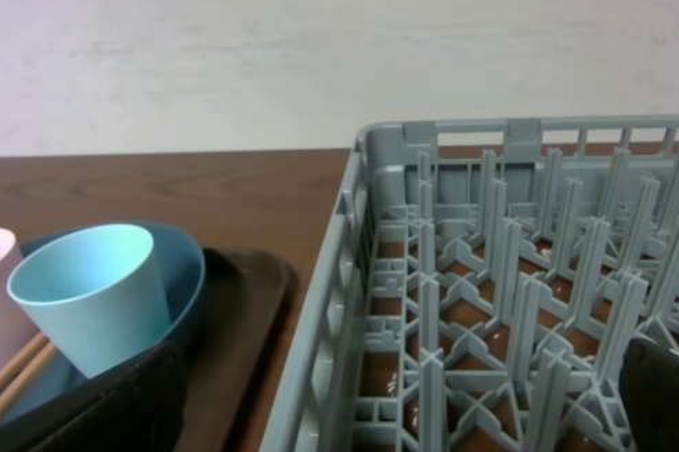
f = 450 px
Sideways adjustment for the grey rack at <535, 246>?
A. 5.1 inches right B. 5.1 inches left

A

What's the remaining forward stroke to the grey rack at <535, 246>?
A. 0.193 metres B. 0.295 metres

B

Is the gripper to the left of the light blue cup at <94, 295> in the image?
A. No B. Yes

A

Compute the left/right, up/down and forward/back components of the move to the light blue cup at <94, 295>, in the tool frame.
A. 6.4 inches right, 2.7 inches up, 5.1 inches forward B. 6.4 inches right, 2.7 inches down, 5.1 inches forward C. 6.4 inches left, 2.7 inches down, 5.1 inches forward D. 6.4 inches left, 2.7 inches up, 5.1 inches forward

C

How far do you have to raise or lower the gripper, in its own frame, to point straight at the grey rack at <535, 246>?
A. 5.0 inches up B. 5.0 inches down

B

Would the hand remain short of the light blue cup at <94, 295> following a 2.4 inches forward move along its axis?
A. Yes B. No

A

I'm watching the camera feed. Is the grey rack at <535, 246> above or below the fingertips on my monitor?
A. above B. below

A

